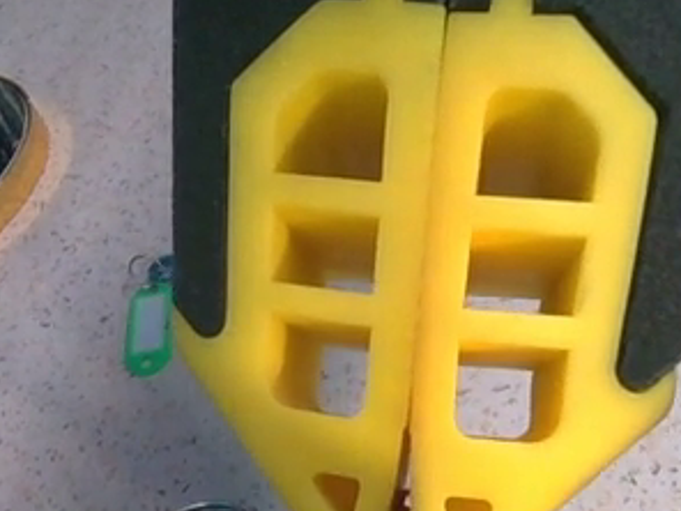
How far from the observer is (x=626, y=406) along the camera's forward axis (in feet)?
0.296

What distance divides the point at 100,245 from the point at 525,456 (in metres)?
0.373

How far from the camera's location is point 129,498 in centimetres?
33.6

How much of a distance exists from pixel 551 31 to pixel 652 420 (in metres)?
0.039

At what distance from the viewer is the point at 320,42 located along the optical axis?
87 mm

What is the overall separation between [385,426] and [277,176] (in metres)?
0.028

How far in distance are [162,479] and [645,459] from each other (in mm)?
175

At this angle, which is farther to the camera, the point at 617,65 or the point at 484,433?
the point at 484,433

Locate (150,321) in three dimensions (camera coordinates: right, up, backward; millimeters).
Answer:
(-85, -29, -392)

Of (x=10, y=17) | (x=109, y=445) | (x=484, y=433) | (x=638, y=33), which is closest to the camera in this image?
(x=638, y=33)

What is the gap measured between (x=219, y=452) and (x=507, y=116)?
274 millimetres

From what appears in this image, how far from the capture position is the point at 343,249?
0.327ft

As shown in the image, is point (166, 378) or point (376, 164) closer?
point (376, 164)

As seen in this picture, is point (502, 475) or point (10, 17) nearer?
point (502, 475)

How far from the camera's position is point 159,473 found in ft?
1.117

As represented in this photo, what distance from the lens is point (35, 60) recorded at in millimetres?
568

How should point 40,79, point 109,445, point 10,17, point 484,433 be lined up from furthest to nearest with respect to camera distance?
point 10,17, point 40,79, point 109,445, point 484,433

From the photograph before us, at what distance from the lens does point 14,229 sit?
463 millimetres

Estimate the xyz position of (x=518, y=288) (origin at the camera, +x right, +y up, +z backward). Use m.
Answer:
(0.020, -0.004, -0.105)

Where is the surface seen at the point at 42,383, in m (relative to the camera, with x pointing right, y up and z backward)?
(-0.133, -0.057, -0.387)

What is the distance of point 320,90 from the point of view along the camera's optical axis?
9.0cm

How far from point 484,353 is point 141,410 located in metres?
0.291

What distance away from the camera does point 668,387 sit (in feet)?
0.297
